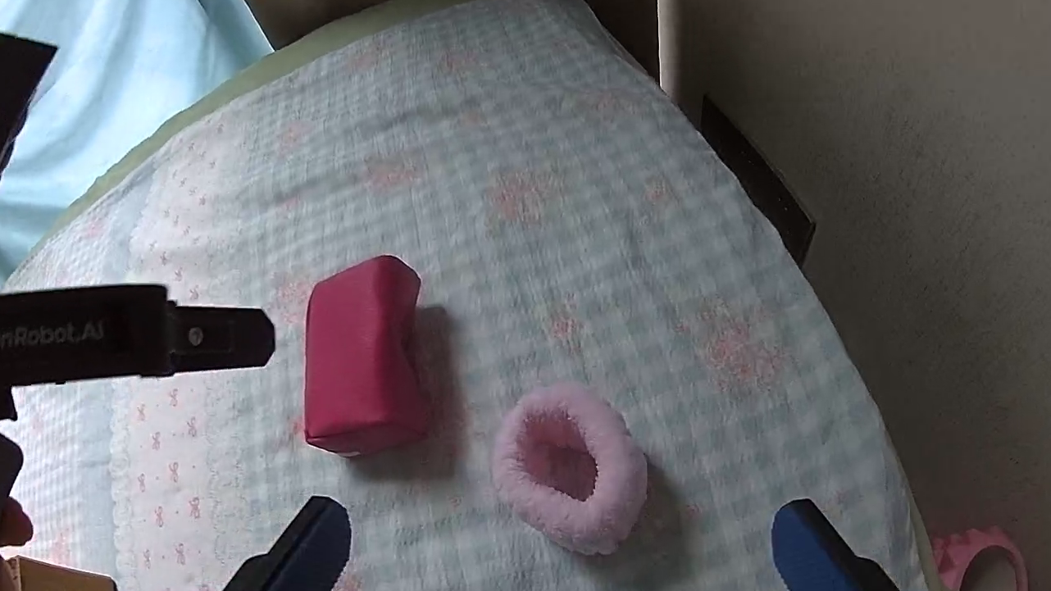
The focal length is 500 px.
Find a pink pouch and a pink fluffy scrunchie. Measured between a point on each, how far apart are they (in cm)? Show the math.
Pink pouch: pixel (366, 406), depth ≈ 22.7 cm
Pink fluffy scrunchie: pixel (566, 461), depth ≈ 21.9 cm
Difference across the image ≈ 9.7 cm
Depth difference = 22.7 - 21.9 = 0.8 cm
Total distance = sqrt(difference across the image^2 + depth difference^2) = sqrt(9.7^2 + 0.8^2) = 9.7 cm
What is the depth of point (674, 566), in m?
0.218
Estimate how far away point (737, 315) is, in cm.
25.6
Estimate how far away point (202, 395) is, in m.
0.306
